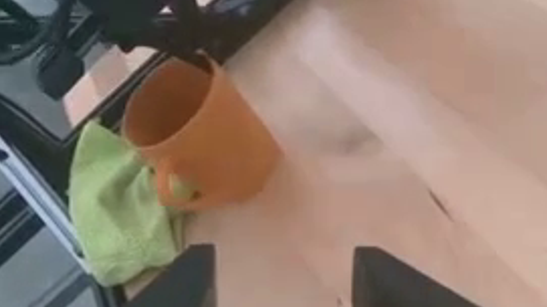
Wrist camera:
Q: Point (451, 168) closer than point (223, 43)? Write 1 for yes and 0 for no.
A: 1
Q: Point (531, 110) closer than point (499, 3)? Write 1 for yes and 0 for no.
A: 1
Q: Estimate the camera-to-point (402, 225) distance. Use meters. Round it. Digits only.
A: 0.43
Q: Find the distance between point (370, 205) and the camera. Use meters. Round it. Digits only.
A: 0.46
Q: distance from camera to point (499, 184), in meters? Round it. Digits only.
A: 0.41
